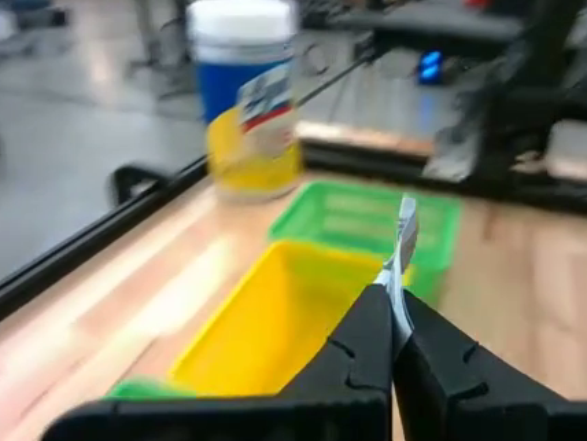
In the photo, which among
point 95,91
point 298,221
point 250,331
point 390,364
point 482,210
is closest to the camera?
point 390,364

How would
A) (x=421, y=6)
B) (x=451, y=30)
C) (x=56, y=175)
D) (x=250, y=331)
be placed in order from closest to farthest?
1. (x=250, y=331)
2. (x=451, y=30)
3. (x=421, y=6)
4. (x=56, y=175)

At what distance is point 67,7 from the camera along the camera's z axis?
18.230ft

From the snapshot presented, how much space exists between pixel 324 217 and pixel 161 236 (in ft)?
0.568

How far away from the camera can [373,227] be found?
0.453 metres

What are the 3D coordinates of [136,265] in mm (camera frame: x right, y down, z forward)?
(-147, 43, 445)

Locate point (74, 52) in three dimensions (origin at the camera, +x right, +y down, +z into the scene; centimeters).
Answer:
(-235.7, -182.4, 521.4)

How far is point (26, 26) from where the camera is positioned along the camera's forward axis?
4986 mm

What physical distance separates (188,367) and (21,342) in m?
0.175

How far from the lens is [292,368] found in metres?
0.326

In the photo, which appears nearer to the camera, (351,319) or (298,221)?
(351,319)

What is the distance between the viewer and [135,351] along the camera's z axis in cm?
35.3

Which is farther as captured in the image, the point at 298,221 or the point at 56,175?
the point at 56,175

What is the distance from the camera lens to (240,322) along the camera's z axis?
0.320 m

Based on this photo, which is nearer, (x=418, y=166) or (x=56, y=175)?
(x=418, y=166)

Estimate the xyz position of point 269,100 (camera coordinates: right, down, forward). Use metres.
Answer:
(-0.024, -0.129, 0.490)

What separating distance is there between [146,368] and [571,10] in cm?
48.3

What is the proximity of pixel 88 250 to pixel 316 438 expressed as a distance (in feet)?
1.527

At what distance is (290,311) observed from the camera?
1.222 feet

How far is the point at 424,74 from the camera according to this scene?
377.5 centimetres

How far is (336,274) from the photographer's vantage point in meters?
0.356

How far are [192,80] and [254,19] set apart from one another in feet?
12.159

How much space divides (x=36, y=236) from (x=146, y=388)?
2.213 m
